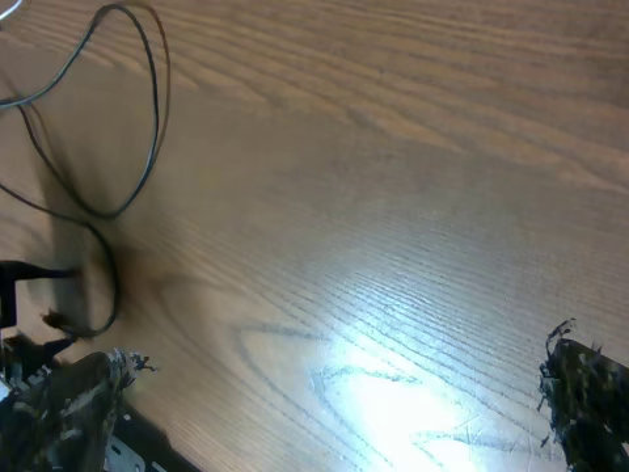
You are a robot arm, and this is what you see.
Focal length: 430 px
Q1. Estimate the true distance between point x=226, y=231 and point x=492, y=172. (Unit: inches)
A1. 9.7 inches

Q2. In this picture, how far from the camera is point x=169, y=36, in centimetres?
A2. 44.1 centimetres

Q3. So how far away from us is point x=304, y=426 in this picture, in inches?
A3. 15.2 inches

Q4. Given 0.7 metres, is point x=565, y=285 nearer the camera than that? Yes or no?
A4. yes

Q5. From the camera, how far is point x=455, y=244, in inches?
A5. 12.5 inches

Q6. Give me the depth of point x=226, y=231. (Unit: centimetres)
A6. 41.7 centimetres

